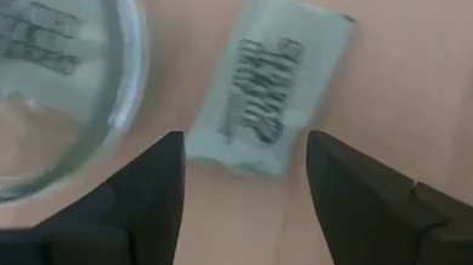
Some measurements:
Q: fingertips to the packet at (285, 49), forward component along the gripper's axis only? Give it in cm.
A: About 2.4 centimetres.
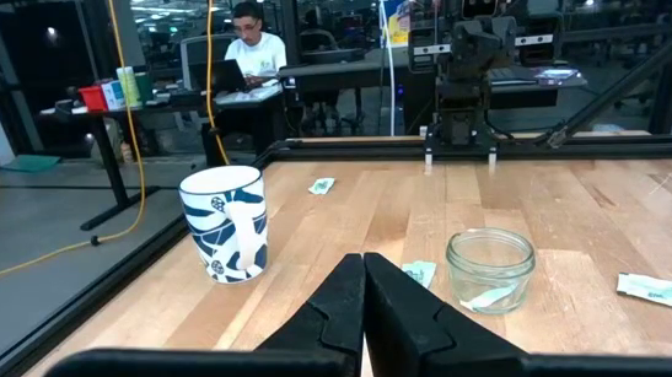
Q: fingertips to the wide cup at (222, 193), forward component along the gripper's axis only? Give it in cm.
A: About 25.6 centimetres.
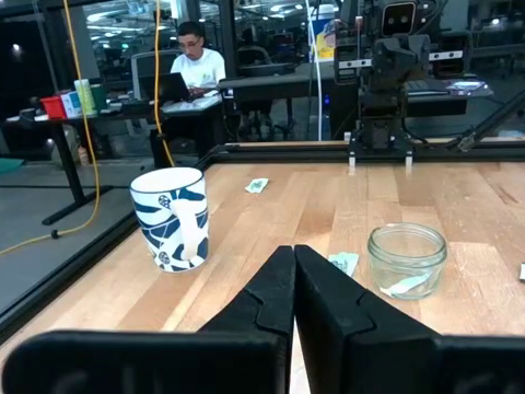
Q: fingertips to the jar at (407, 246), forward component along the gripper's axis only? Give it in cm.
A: About 24.1 centimetres.
